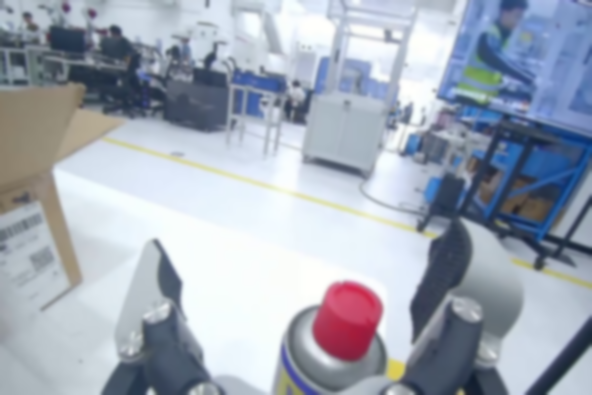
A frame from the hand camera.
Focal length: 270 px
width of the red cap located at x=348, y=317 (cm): 3
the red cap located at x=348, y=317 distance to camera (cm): 14
